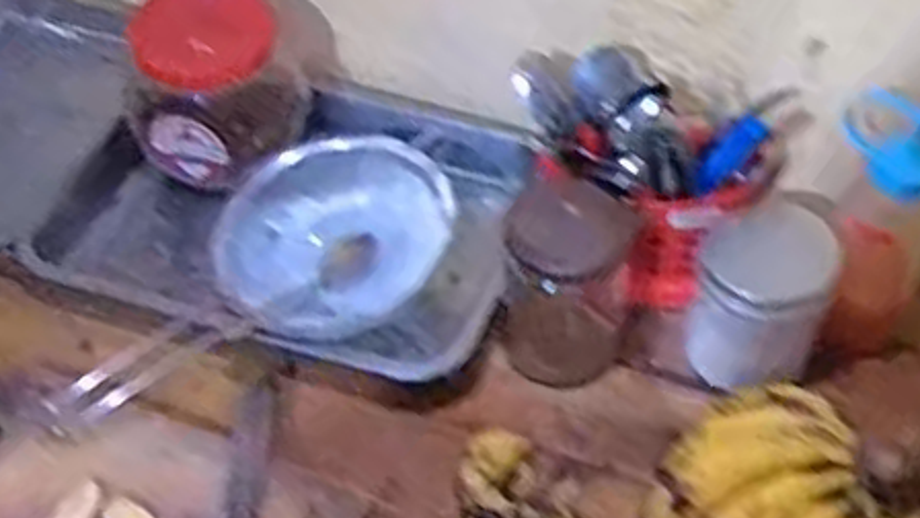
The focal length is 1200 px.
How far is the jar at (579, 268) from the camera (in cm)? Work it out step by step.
Edges: (579, 177), (545, 384)
Physical size ≈ 14.2 cm
Apparent size = √((579 - 545)² + (384 - 177)²) = 210 px
Depth = focal length × physical size / apparent size = 1200 × 14.2 / 210 = 81.1 cm
